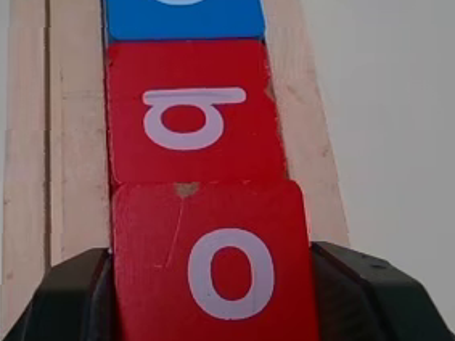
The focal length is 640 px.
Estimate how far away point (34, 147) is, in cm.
11.7
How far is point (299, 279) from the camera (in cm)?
9.1
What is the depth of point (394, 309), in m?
0.07
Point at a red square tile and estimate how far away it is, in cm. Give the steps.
Position in the image: (213, 256)
Edge pixels: (117, 286), (311, 273)
Size in the image = sqrt((311 - 117)^2 + (286 - 273)^2) = 194 px
True size ≈ 2.8 cm
Distance from the camera = focal length * true size / size in the image = 640 * 2.8 / 194 = 9.2 cm
